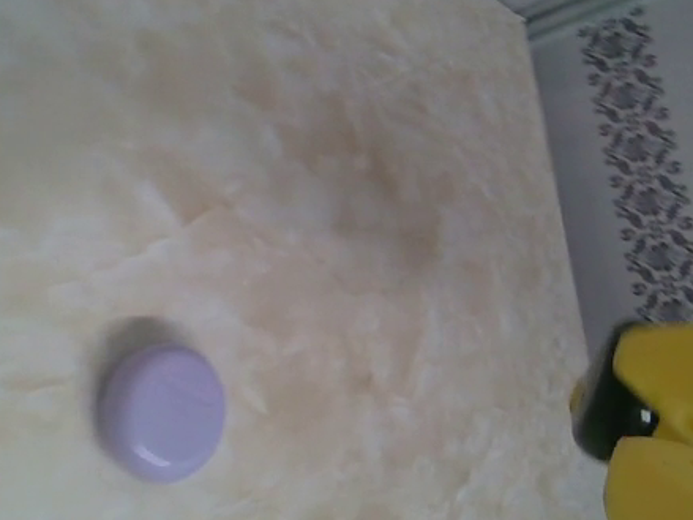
[request] What's the distance to the point at (319, 76) from the camera position?
(A) 36 cm
(B) 73 cm
[reply] A
[request] Find the depth of the point at (502, 188).
(A) 110 cm
(B) 55 cm
[reply] B
[request] From where this photo was taken, how far away is the point at (220, 68)?
(A) 45 cm
(B) 20 cm
(C) 30 cm
[reply] C
[request] Need to know how much deeper the point at (494, 122) is than the point at (349, 149).
(A) 28 cm
(B) 40 cm
(C) 20 cm
[reply] C
[request] closest to cam between the point at (284, 198) and the point at (409, 5)?
(A) the point at (284, 198)
(B) the point at (409, 5)
[reply] A
